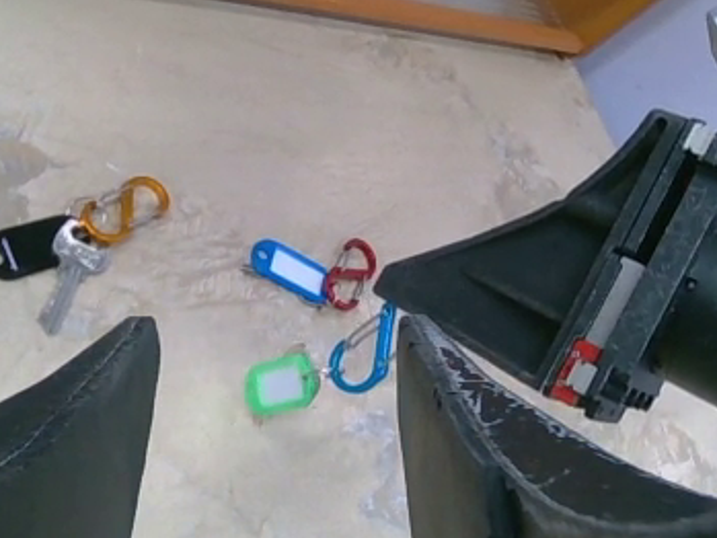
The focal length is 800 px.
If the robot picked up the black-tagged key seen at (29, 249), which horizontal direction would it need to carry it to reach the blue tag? Right
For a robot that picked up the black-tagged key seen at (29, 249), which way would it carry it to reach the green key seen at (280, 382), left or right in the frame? Right
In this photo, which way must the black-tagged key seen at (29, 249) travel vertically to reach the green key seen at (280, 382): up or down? Down
